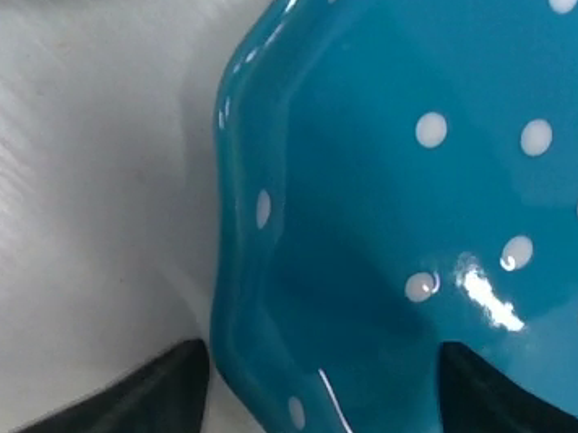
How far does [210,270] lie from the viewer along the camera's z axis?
0.467 ft

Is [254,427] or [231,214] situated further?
[254,427]

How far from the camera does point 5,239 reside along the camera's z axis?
132mm

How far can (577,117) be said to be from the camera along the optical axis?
0.479 ft

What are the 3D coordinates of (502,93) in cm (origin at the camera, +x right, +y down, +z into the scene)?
(4.7, -2.7, 14.0)

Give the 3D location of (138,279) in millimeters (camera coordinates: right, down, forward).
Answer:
(-32, 14, 140)

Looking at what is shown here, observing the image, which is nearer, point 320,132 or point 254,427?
point 320,132

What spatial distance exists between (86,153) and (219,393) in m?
0.063

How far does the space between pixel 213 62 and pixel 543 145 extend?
0.077 m

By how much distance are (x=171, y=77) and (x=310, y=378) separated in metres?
0.073

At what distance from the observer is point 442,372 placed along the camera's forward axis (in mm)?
137

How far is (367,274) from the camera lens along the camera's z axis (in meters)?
0.145

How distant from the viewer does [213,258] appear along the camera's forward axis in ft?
0.465

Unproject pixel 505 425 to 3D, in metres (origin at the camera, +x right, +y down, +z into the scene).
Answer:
(0.031, 0.030, 0.087)

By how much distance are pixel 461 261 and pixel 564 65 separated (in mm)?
50

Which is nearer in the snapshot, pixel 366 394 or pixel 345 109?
pixel 345 109

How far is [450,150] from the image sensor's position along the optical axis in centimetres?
14.1

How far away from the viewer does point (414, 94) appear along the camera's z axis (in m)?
0.136

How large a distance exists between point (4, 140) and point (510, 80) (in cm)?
10.5

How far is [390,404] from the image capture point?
155mm

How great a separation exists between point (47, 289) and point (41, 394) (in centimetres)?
2.5
